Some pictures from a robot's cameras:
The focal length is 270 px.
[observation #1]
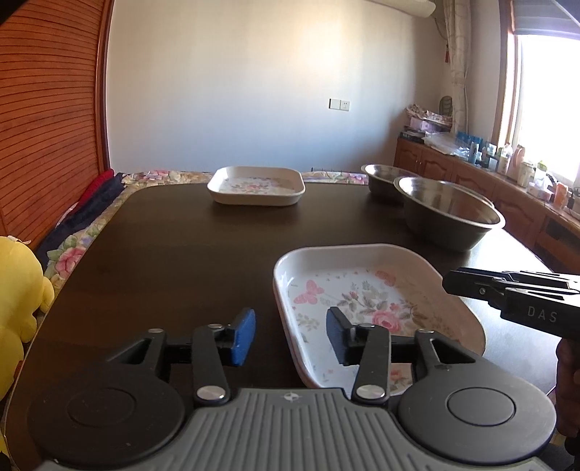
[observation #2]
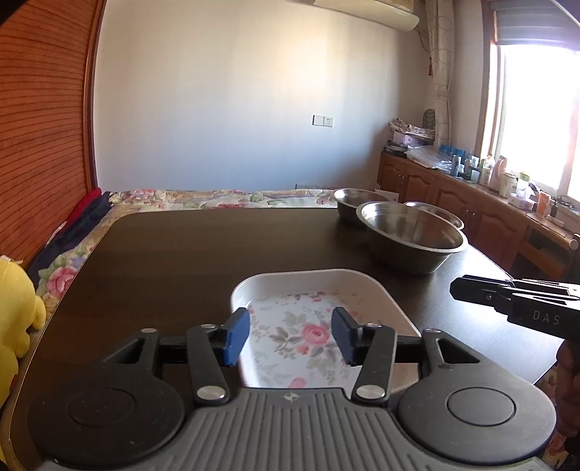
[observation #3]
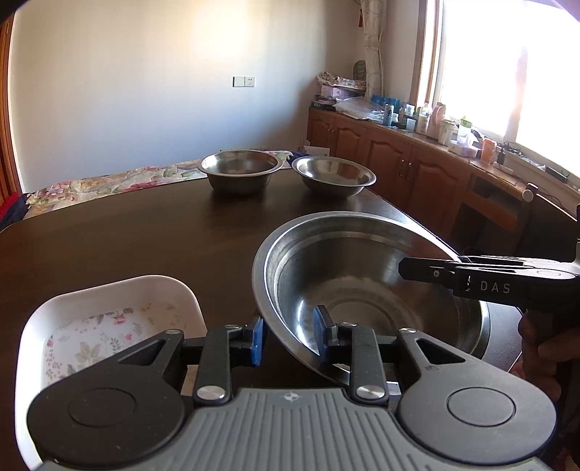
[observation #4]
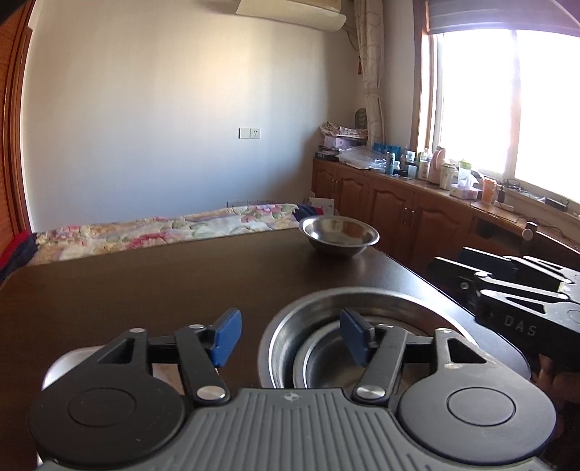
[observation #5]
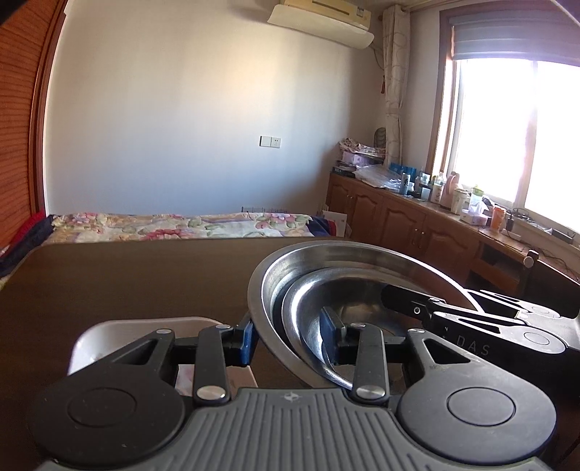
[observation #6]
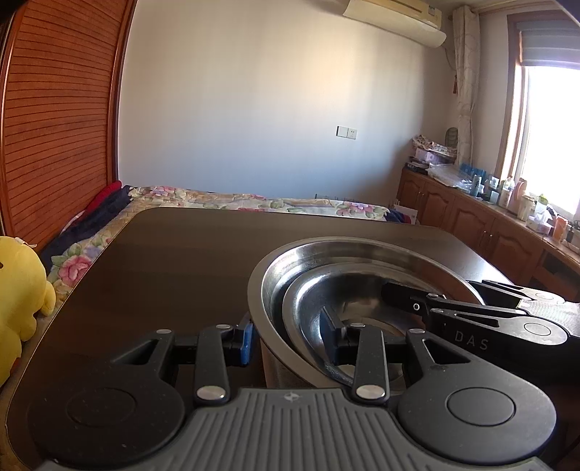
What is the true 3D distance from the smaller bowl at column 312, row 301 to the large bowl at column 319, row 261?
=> 3.6 centimeters
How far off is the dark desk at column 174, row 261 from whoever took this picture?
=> 31.9 centimeters
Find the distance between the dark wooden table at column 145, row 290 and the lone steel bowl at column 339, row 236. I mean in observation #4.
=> 32.8 centimeters
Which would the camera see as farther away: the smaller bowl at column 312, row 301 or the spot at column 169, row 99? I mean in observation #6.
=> the spot at column 169, row 99
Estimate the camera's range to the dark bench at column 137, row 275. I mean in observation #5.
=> 33.7 centimeters
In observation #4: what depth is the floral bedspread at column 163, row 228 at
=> 117.7 centimeters
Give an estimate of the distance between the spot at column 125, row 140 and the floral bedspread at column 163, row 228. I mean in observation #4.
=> 100.9 centimeters
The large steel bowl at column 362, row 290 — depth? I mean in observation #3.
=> 21.8 centimeters
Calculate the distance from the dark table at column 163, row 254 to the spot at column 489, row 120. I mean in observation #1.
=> 220.7 centimeters
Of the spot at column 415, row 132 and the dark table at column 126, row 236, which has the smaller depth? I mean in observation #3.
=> the dark table at column 126, row 236
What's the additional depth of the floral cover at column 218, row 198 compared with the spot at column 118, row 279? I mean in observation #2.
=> 104.0 centimeters
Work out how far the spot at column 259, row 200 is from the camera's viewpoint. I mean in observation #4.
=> 222.2 centimeters
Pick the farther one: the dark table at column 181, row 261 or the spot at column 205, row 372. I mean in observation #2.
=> the dark table at column 181, row 261
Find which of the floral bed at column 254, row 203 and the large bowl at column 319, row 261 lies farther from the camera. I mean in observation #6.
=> the floral bed
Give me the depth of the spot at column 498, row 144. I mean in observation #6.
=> 144.9 centimeters
